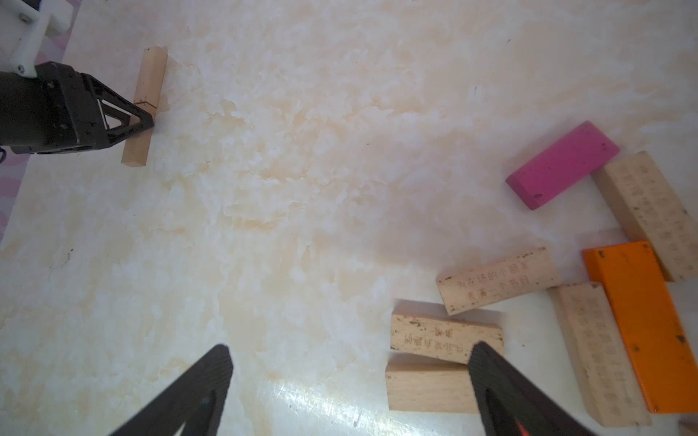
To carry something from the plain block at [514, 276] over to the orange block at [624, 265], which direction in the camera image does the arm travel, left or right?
right
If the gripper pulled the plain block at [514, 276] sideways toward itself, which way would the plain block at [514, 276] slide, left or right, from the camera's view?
left
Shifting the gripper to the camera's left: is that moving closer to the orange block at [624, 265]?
no
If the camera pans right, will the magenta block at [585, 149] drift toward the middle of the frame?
yes
